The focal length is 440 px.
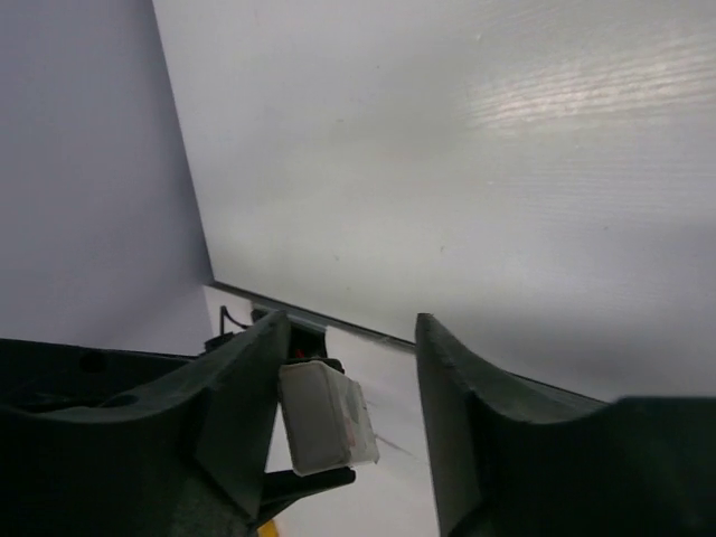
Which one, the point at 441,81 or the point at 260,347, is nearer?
the point at 260,347

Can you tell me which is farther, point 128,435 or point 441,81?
point 441,81

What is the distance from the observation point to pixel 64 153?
2.310ft

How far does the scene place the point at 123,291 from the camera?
2.569 ft

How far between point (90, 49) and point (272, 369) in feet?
2.704

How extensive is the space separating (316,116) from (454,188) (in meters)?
0.200

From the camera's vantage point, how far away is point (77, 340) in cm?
74.3

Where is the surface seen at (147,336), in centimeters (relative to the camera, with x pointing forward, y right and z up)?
(81.8, -41.4, -13.3)

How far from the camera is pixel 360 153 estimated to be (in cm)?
45.5

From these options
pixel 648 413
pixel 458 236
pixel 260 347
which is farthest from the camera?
pixel 458 236

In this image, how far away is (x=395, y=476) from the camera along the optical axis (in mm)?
575

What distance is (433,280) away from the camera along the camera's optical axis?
0.429m

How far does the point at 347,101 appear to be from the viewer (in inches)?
17.62

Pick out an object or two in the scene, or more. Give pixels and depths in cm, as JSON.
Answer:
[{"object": "table", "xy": [558, 100], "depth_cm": 29.8}]

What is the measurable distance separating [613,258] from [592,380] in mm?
101

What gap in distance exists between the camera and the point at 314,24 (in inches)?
17.77

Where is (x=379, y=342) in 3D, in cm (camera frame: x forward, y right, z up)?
(51.2, 1.4, -9.0)

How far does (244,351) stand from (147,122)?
32.21 inches
